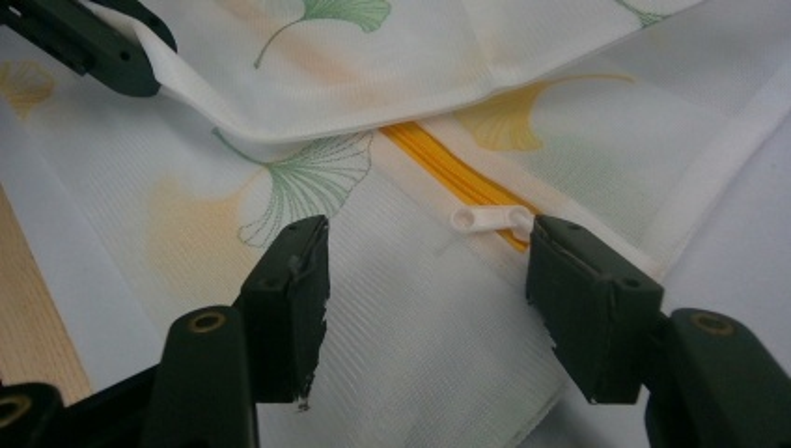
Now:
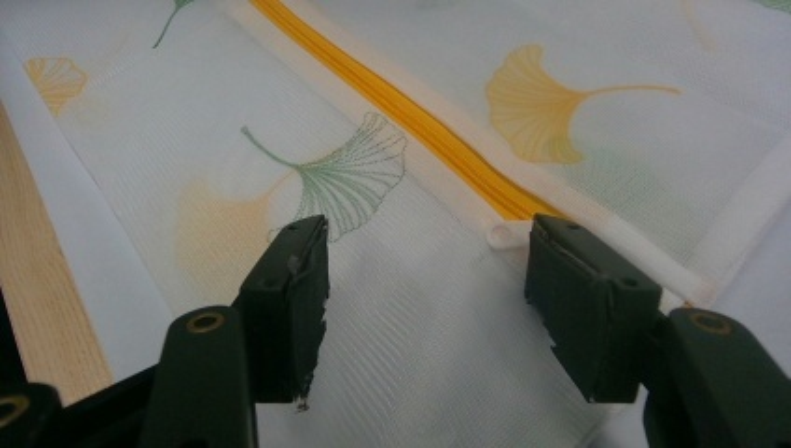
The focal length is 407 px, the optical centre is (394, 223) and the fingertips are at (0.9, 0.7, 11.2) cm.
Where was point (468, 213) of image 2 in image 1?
[432, 201]
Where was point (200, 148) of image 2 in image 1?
[170, 150]
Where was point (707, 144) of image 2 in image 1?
[658, 130]
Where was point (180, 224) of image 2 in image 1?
[150, 224]
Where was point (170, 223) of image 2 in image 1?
[141, 223]
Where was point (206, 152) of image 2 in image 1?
[176, 153]
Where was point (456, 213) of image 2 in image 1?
[420, 203]
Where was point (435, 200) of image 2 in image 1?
[400, 191]
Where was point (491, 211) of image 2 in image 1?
[454, 199]
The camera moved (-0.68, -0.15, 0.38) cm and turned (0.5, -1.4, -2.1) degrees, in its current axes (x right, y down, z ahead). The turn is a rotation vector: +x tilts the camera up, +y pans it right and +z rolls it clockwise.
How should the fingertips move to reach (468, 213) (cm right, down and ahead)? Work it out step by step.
Same point in image 1: (432, 201)
Lens distortion: small
With the camera's turn undone = (432, 201) rotated by (-0.5, 1.4, 2.1) degrees = (443, 206)
Parallax in x = 443 - 468 = -25 px
Pixels from centre = 443 - 394 = 49 px
Depth = (focal length × move right - pixels from centre × move ahead) / parallax = (407 × (-0.68) - 49 × 0.38) / (-25) = (-276.76 - 18.62) / (-25) = -295.38 / (-25) = 11.8 cm
Right of the camera = (x - centre x) × depth / focal length = (468 - 394) × 11.8 / 407 = 2.1 cm
Down from the camera = (y - centre y) × depth / focal length = (213 - 223) × 11.8 / 407 = -0.3 cm
From the fingertips = (right, down, depth) - fingertips = (2.1, -0.3, 11.8) - (0.9, 0.7, 11.2) = (1.2, -1.0, 0.6) cm
Between the fingers? maybe
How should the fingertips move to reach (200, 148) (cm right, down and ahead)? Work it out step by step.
Same point in image 1: (170, 150)
Lens distortion: small
With the camera's turn undone = (170, 150) rotated by (-0.5, 1.4, 2.1) degrees = (186, 147)
Parallax in x = 186 - 200 = -14 px
Pixels from centre = 186 - 394 = -208 px
Depth = (focal length × move right - pixels from centre × move ahead) / parallax = (407 × (-0.68) - (-208) × 0.38) / (-14) = (-276.76 - (-79.04)) / (-14) = -197.72 / (-14) = 14.1 cm
Right of the camera = (x - centre x) × depth / focal length = (200 - 394) × 14.1 / 407 = -6.7 cm
Down from the camera = (y - centre y) × depth / focal length = (148 - 223) × 14.1 / 407 = -2.6 cm
From the fingertips = (right, down, depth) - fingertips = (-6.7, -2.6, 14.1) - (0.9, 0.7, 11.2) = (-7.6, -3.3, 2.9) cm
Between the fingers? no
